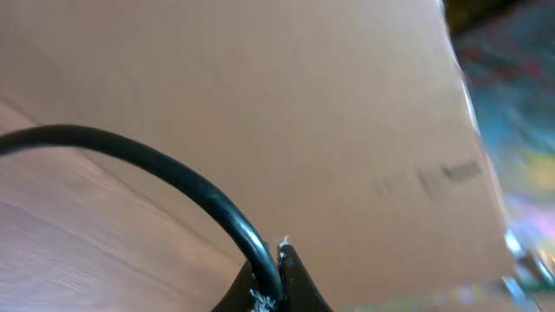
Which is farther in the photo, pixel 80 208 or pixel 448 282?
pixel 448 282

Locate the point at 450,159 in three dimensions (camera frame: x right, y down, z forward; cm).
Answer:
(38.7, 0.6, 62.8)

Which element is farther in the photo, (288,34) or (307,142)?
(307,142)

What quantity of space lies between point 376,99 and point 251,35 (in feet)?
0.85

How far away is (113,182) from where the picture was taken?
67.5 cm

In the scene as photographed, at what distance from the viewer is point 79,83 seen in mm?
530

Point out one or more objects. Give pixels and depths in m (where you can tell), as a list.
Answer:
- black cable (157, 165)
- brown cardboard wall (329, 104): 0.548 m

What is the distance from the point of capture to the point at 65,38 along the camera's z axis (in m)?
0.48

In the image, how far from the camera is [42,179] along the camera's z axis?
1.810 feet

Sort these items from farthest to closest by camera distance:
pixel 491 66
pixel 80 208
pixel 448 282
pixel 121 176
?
pixel 491 66
pixel 448 282
pixel 121 176
pixel 80 208

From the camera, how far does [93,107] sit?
562 millimetres

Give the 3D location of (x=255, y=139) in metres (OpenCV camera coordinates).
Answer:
(-0.049, -0.035, 0.607)

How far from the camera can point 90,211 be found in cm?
60.2

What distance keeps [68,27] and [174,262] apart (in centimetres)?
56.0

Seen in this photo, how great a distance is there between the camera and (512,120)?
1.25 m

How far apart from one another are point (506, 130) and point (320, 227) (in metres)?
1.06

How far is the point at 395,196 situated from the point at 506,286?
651mm

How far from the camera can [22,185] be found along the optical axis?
0.52 metres
